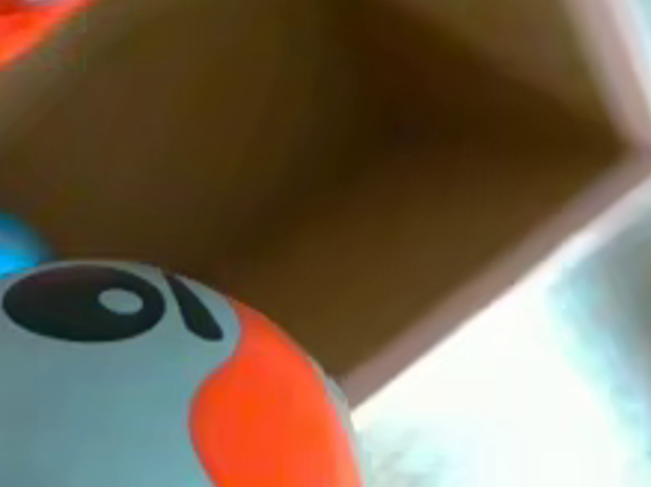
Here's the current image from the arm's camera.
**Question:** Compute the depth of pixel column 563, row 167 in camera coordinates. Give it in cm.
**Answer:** approximately 22.9 centimeters

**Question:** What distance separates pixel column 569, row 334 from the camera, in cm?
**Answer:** approximately 36.2 centimeters

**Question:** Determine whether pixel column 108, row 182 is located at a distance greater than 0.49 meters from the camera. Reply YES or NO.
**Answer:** NO

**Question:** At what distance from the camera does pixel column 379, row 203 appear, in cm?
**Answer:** approximately 26.9 centimeters

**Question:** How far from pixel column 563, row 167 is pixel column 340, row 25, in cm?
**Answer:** approximately 8.2 centimeters

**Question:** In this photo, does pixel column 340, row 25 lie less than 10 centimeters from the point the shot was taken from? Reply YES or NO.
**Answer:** NO

